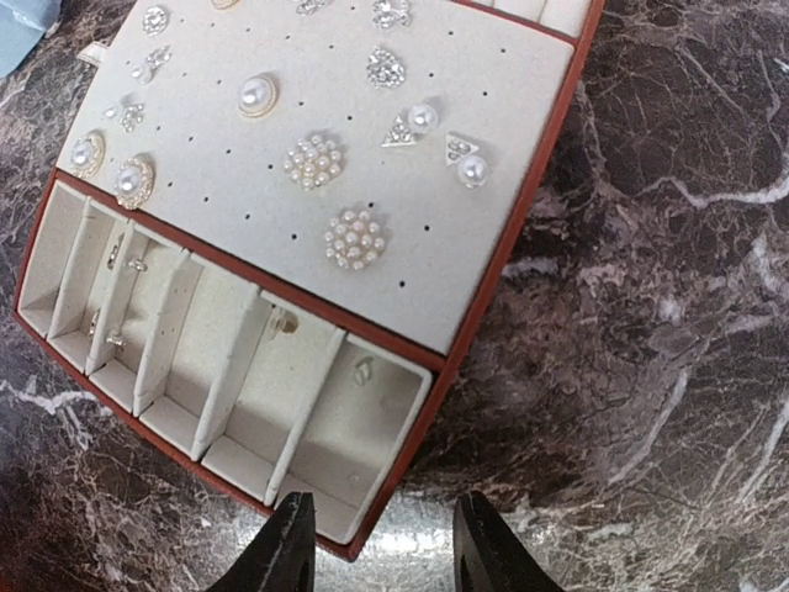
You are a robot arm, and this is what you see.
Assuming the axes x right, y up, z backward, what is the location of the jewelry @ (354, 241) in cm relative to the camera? (-0.6, 1.2, -9.4)
